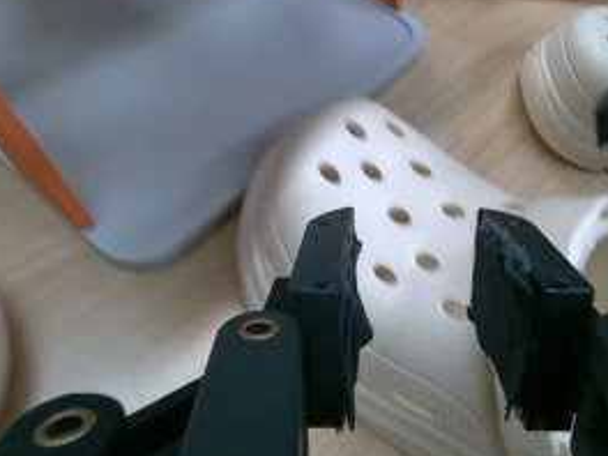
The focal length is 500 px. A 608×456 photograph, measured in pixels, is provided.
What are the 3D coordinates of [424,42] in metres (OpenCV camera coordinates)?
(0.079, -0.120, 0.321)

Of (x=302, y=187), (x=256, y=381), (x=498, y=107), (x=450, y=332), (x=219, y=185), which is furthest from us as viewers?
(x=498, y=107)

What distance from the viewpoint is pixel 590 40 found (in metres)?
0.27

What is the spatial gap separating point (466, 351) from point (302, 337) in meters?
0.10

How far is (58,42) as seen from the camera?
0.915 ft

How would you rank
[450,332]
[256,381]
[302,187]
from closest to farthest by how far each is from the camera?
[256,381], [450,332], [302,187]

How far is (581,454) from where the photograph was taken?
67 millimetres

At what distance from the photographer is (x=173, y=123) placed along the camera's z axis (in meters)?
0.27

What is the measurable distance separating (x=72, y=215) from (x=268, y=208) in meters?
0.08

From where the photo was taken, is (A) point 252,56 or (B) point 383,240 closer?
(B) point 383,240

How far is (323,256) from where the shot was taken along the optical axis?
8.9 cm

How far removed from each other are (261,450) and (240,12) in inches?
11.76

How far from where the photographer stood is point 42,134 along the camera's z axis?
251mm

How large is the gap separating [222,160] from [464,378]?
0.16 metres

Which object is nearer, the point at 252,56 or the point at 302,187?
the point at 302,187

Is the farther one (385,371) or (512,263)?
(385,371)

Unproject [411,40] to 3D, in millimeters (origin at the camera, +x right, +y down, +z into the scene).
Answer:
(69, -121, 319)

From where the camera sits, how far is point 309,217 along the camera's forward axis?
0.19 meters

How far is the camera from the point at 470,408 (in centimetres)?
16.1

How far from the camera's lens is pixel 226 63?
0.949ft

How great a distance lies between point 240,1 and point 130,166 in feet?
0.44

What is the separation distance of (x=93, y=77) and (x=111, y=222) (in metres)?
0.09

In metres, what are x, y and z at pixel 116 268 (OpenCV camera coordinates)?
(-0.082, 0.018, 0.232)
